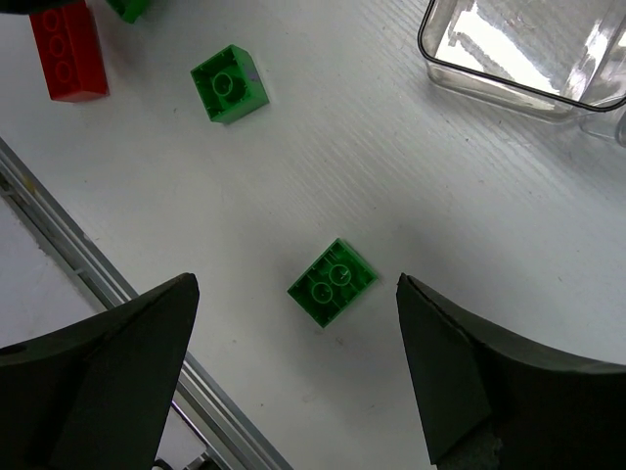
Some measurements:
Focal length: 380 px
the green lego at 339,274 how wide roughly 1.2 in
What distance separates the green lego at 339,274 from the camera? roughly 8.9 in
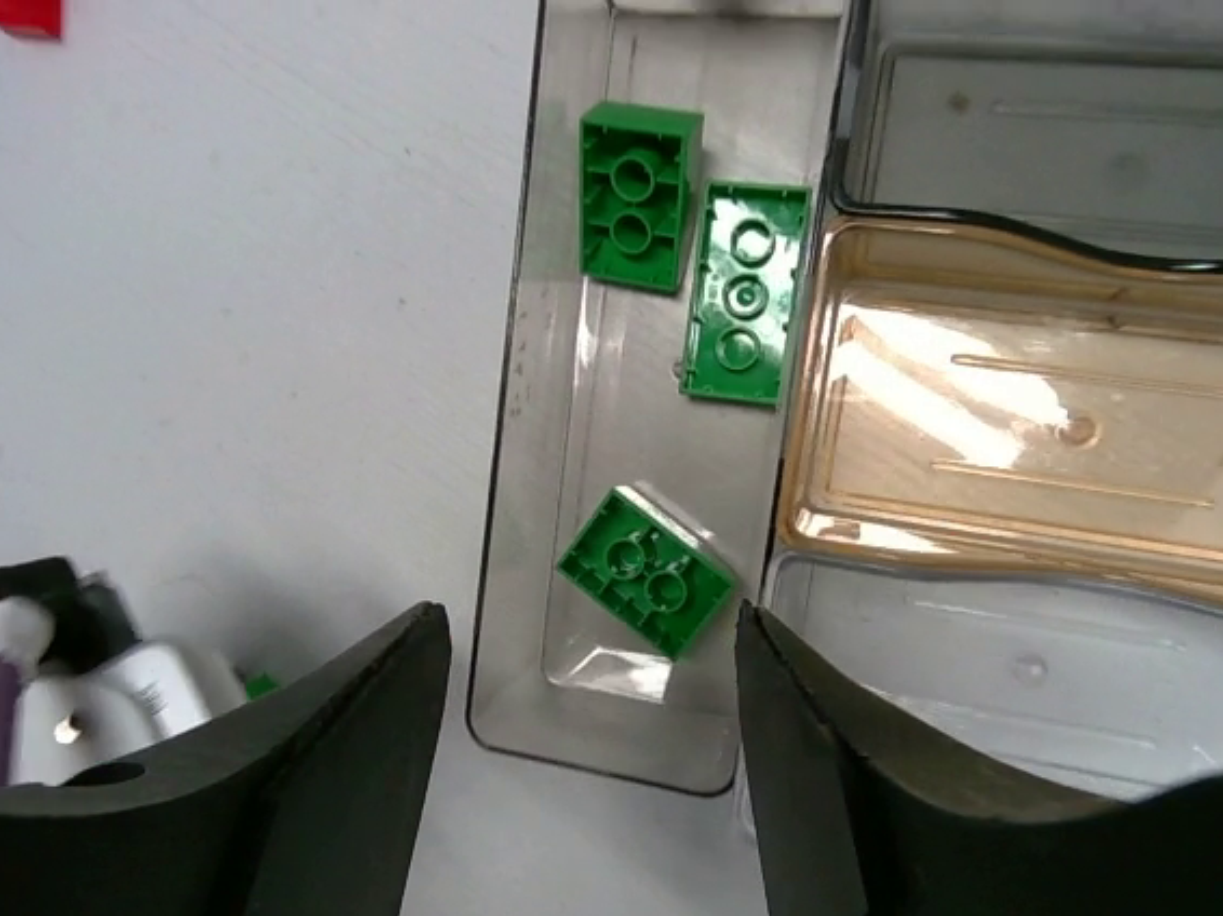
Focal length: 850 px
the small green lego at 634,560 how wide roughly 1.9 in
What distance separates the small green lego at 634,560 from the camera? roughly 10.4 in
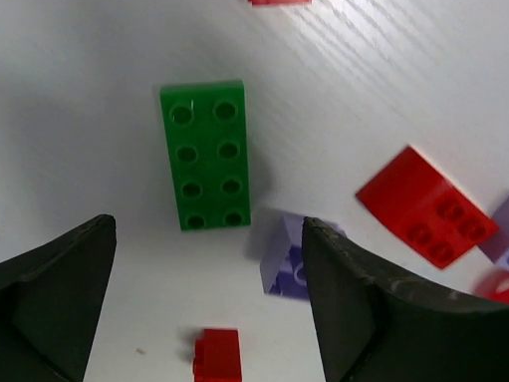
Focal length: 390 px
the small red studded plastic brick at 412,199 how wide roughly 1.2 in
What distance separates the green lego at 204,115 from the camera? roughly 5.8 in
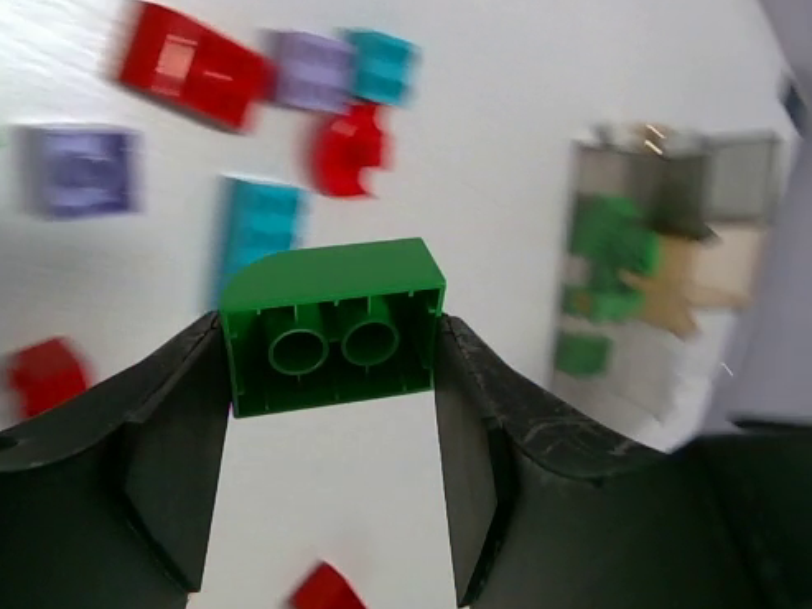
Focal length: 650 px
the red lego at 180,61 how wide roughly 1.3 in
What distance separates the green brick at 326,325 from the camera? roughly 5.4 in
